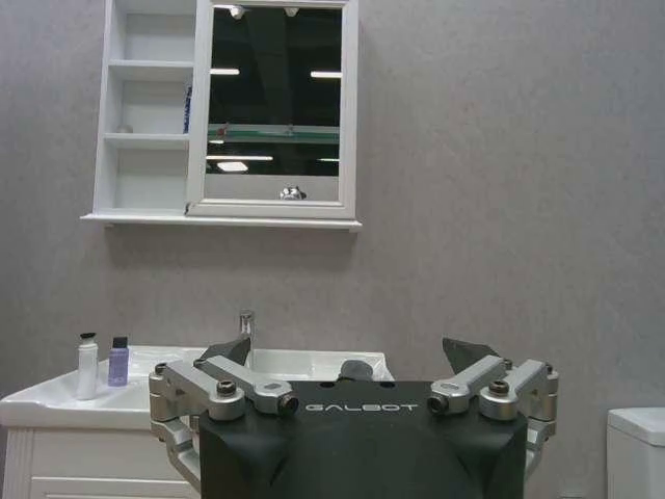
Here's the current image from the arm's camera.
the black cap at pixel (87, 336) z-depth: 0.898 m
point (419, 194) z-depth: 1.251 m
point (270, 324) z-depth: 1.231 m
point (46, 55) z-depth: 1.272 m
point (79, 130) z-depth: 1.265 m
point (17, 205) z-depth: 1.252 m
